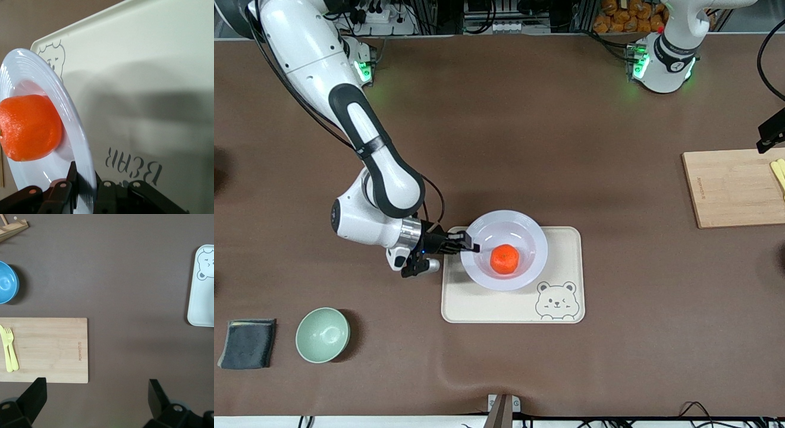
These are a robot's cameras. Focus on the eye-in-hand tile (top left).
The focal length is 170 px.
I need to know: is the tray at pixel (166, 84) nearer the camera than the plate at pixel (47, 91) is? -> nope
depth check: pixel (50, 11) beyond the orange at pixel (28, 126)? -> yep
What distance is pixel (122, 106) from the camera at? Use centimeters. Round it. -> 22 cm
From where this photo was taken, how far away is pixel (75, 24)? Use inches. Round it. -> 11 in
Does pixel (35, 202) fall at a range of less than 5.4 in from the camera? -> yep
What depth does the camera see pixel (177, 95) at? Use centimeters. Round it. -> 18 cm
